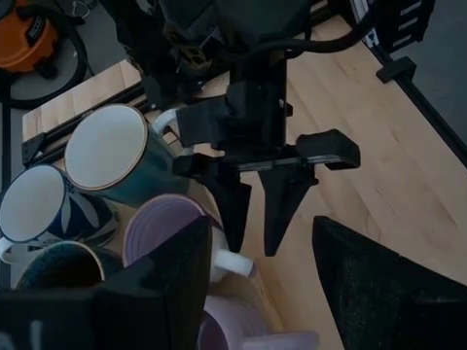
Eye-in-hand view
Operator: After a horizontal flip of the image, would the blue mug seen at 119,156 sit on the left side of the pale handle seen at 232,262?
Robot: No
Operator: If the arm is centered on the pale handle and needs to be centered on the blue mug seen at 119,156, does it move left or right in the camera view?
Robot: Left
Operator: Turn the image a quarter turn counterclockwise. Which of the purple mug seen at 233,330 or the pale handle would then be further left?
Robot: The pale handle
